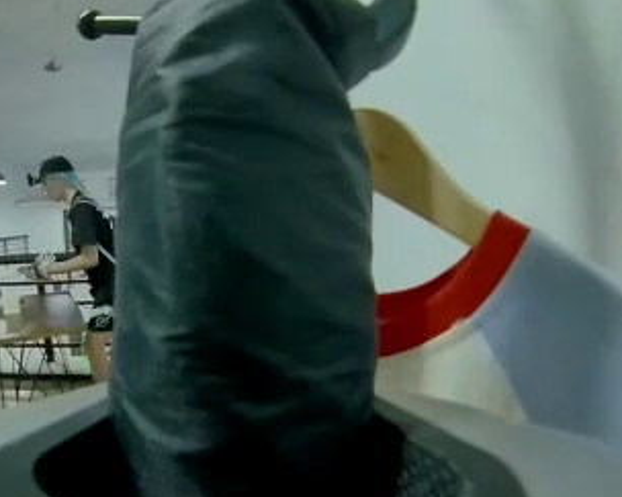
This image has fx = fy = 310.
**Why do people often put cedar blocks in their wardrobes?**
Cedar has a pleasant smell and is thought to help keep moths away from clothes.

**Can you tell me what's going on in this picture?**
A dark, wrinkled fabric item fills the middle of the view, with a red-collared garment on a wooden hanger to the right and a person in a dark cap standing in the background on the left.

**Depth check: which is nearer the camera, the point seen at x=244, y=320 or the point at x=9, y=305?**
the point seen at x=244, y=320

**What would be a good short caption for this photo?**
Dark fabric beside a hanging shirt

